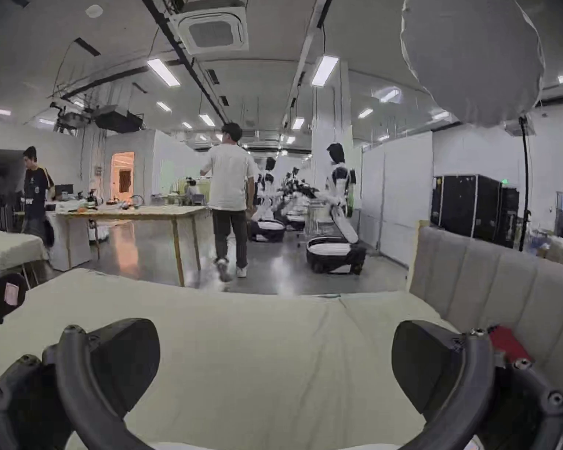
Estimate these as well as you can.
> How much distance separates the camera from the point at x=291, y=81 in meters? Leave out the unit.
6.21
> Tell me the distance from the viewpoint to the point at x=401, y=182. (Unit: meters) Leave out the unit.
2.53
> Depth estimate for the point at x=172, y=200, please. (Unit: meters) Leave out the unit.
6.10
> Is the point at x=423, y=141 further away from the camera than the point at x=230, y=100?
no
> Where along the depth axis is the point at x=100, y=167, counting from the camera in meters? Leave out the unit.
5.43
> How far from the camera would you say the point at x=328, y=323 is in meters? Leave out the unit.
0.71
